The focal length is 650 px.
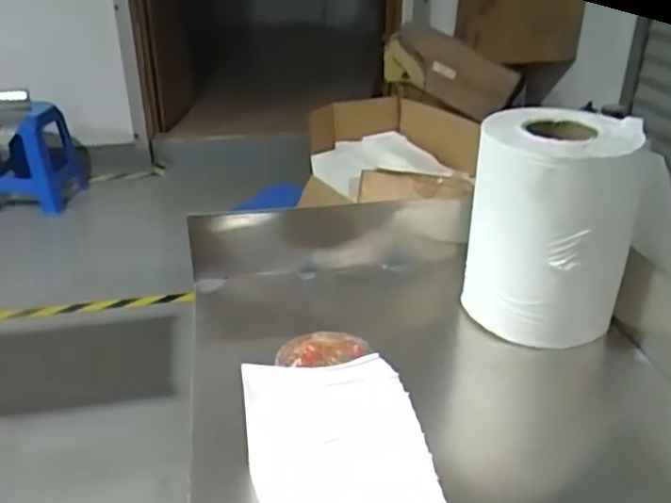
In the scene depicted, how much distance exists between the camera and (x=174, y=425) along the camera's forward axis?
1657mm

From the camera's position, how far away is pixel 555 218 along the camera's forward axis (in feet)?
2.214

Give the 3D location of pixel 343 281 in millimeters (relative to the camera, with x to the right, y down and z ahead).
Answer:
(11, 42, 910)

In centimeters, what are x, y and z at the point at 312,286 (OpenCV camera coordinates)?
(-3.2, 4.9, 90.7)

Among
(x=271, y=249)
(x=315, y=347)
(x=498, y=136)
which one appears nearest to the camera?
(x=315, y=347)

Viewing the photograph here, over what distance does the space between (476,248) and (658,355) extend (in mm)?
236

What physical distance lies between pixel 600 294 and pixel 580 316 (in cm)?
3.5

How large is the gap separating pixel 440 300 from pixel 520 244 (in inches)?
10.08

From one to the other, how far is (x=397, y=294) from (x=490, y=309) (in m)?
0.200

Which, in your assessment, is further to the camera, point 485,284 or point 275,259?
point 275,259

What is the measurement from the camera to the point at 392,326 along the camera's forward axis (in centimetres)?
96.2

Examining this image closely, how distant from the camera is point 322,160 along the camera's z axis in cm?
244.7

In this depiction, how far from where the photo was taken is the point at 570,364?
76.2 cm

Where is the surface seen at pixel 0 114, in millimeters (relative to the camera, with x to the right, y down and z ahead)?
(-826, -338, 1604)

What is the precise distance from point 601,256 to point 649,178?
9.7cm

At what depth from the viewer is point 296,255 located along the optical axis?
34.27 inches

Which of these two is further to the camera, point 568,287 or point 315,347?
point 568,287

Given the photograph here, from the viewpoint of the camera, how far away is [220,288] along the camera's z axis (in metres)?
0.877

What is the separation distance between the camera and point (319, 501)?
41.9cm

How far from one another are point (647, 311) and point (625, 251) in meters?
0.078

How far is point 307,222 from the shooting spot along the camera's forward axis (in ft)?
2.759

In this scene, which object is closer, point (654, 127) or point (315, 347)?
point (315, 347)

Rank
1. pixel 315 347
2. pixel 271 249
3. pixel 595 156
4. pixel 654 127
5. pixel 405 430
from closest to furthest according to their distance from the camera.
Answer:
pixel 405 430
pixel 315 347
pixel 595 156
pixel 271 249
pixel 654 127
